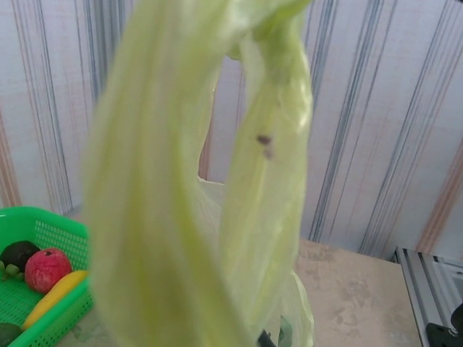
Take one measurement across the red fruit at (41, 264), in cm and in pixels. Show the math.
Physical span: about 5.7 cm
Edge pixels: (33, 255), (57, 281)
Span in the image = sqrt((57 - 33)^2 + (281 - 255)^2) = 35 px
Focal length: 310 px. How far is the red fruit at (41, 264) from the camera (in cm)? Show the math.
Distance = focal length * physical span / span in the image = 310 * 5.7 / 35 = 50.5 cm
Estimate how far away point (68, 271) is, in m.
0.500
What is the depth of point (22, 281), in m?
0.513
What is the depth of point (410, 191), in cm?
63.5
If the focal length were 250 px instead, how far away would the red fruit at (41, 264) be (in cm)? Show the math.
Distance = focal length * physical span / span in the image = 250 * 5.7 / 35 = 40.7 cm
